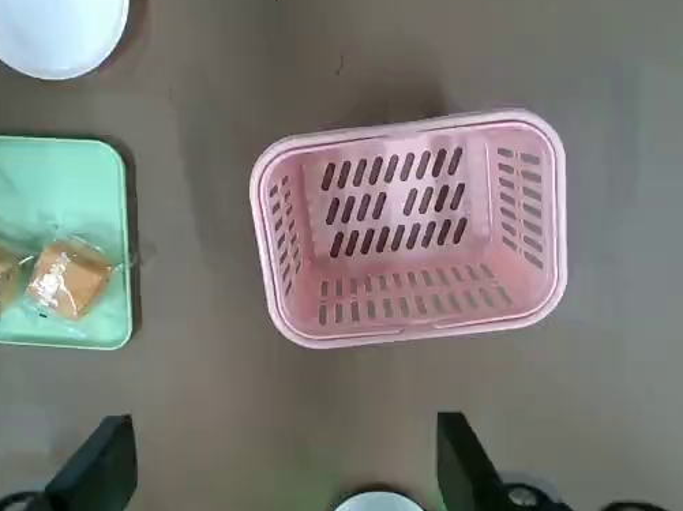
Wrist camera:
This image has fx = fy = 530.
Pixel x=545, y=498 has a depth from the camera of 0.10 m.
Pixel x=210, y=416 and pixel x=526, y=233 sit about 0.46 m from each other.
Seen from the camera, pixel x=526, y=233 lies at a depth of 0.54 m.
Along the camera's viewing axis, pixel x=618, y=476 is 0.72 m out.
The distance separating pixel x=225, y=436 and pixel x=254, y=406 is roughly 0.06 m.
